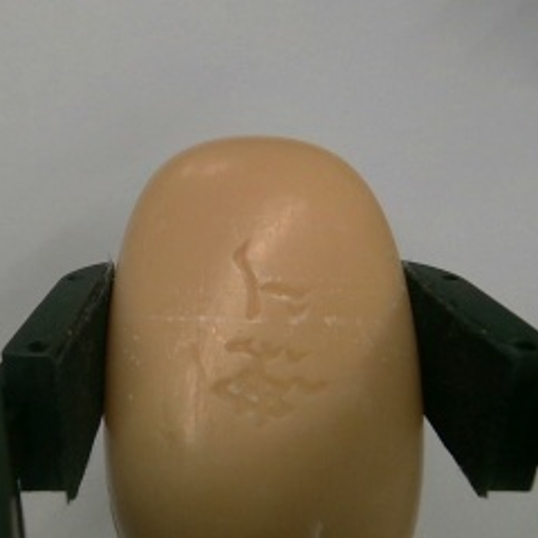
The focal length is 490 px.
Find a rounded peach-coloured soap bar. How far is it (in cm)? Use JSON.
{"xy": [265, 400], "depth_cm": 7.5}
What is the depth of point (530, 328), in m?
0.073
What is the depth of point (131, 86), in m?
0.225
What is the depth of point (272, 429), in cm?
7.3
